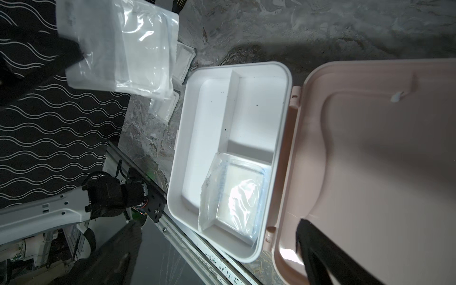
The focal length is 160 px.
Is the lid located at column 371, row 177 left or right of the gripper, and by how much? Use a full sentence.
The arm's lateral step to align the jaws with the lid located at column 371, row 177 is 15.0 cm right.

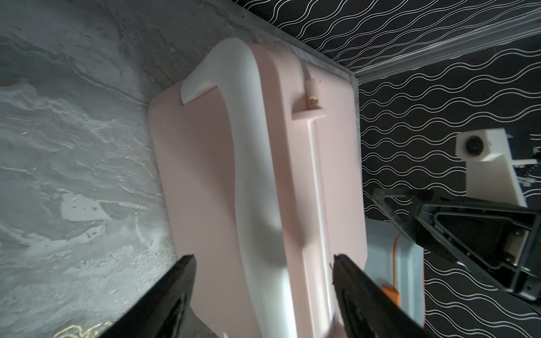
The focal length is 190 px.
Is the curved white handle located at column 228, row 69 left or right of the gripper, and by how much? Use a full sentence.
The arm's lateral step to align the jaws with the curved white handle located at column 228, row 69 is 1.9 cm left.

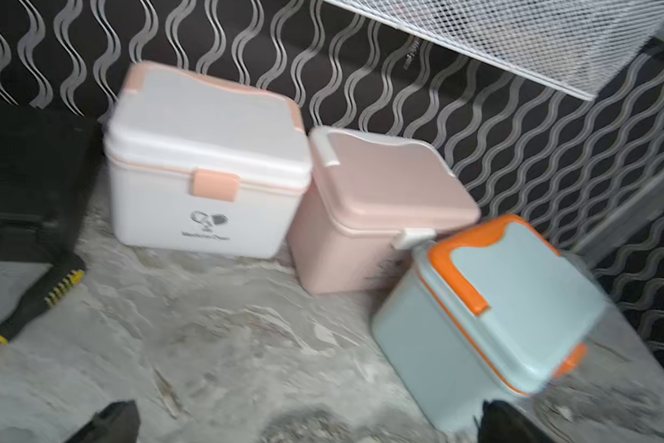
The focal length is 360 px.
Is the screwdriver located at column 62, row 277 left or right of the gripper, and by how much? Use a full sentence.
The arm's lateral step to align the jaws with the screwdriver located at column 62, row 277 is 25.1 cm left.

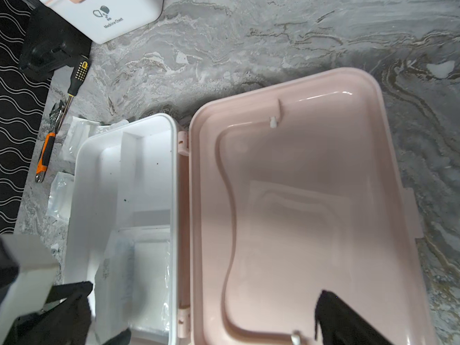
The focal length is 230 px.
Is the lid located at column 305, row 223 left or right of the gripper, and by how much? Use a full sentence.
The arm's lateral step to align the jaws with the lid located at column 305, row 223 is 8.2 cm right.

